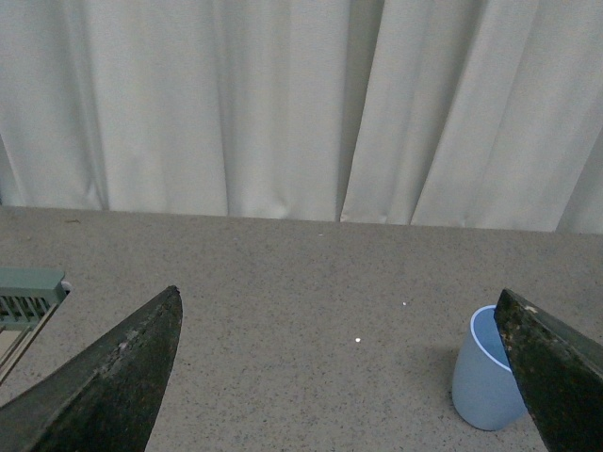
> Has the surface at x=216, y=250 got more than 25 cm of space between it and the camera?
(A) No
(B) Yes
B
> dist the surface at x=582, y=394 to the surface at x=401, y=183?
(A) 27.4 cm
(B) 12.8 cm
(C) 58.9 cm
C
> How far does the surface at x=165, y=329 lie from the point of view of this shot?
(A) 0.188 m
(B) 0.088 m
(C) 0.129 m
B
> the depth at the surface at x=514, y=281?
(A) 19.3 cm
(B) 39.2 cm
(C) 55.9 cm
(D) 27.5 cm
C
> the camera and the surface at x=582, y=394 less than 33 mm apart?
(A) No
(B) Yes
A
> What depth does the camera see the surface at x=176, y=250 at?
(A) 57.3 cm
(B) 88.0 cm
A
